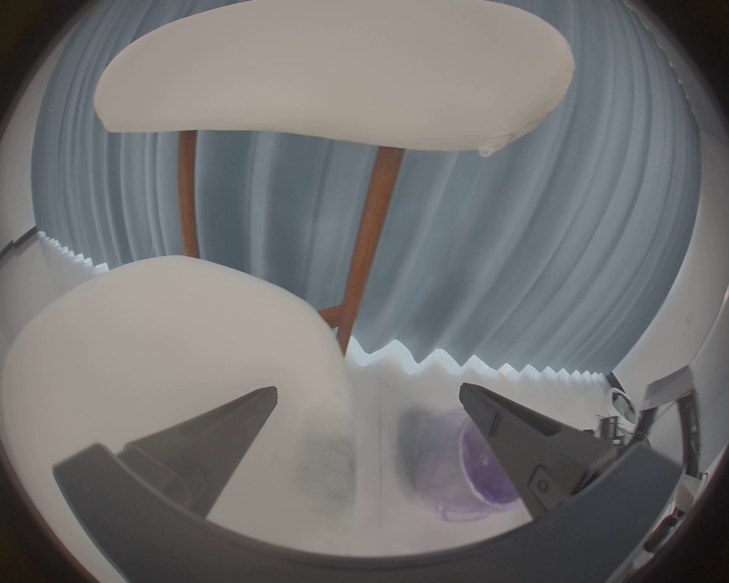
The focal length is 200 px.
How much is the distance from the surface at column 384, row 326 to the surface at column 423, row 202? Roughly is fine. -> 37cm
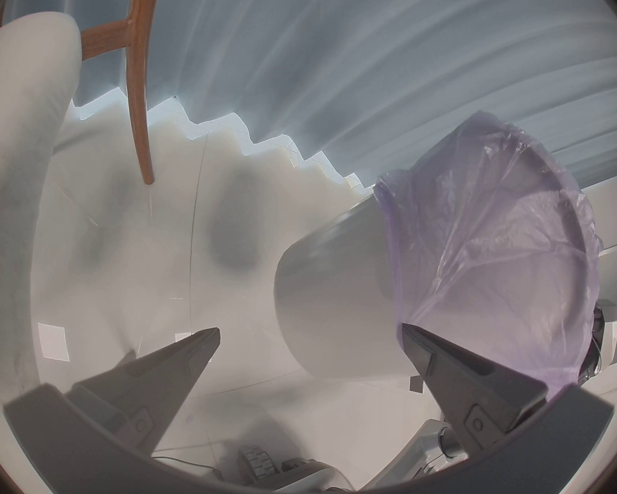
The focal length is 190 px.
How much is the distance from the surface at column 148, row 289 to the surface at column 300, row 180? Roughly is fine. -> 60cm
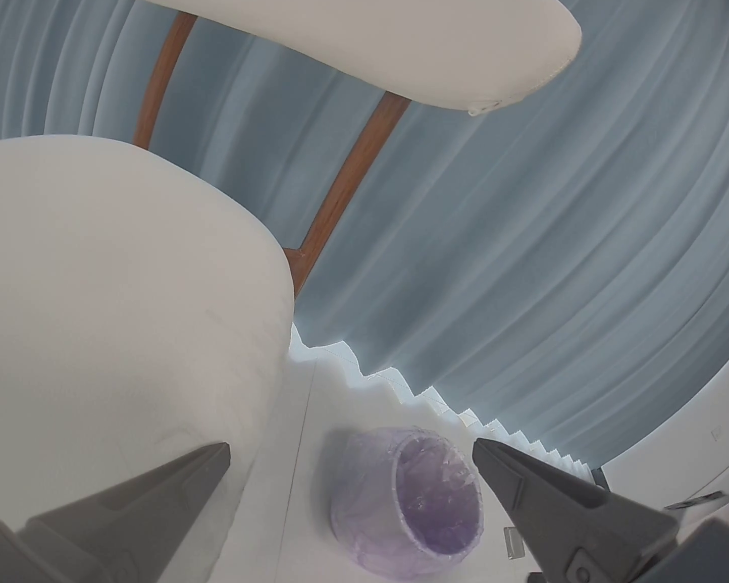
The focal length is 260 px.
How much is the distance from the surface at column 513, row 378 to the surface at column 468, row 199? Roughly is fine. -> 59cm
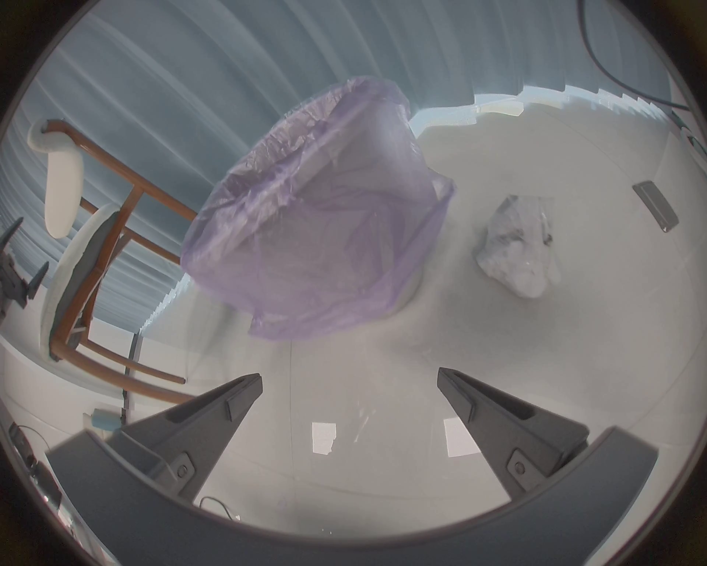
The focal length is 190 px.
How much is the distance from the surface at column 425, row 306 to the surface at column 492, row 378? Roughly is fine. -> 12cm
